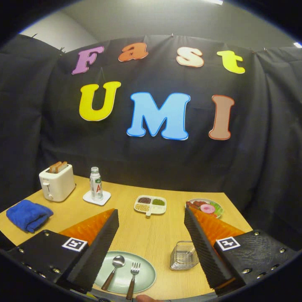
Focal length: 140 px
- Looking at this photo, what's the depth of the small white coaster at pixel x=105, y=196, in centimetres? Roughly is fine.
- 64 centimetres
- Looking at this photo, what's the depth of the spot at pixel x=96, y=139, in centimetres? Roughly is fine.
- 74 centimetres
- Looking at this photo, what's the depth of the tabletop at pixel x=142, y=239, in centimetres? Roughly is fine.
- 38 centimetres
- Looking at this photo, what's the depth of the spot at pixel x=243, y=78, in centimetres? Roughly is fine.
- 54 centimetres
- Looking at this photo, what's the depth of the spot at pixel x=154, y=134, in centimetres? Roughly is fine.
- 70 centimetres
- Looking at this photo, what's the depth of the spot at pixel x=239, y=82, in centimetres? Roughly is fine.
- 56 centimetres
